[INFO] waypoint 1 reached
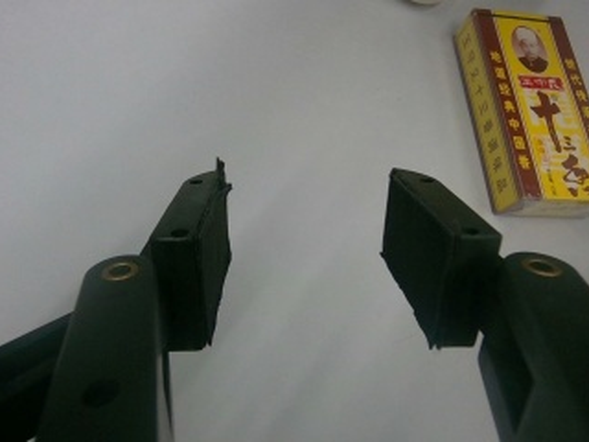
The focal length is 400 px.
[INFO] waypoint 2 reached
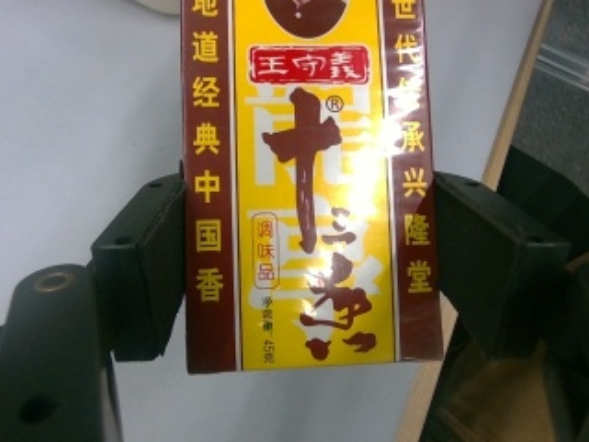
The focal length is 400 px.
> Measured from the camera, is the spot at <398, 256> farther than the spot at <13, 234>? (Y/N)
N
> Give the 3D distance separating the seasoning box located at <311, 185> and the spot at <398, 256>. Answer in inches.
0.9 inches
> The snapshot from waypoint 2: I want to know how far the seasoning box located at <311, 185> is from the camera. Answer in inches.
3.3 inches
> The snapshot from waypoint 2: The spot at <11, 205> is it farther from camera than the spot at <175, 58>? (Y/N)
N
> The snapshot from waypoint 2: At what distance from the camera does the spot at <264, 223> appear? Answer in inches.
3.2 inches
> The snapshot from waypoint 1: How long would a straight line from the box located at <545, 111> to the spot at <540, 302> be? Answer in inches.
7.5 inches
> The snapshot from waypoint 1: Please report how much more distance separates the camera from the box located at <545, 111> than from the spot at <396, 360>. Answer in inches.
1.5 inches
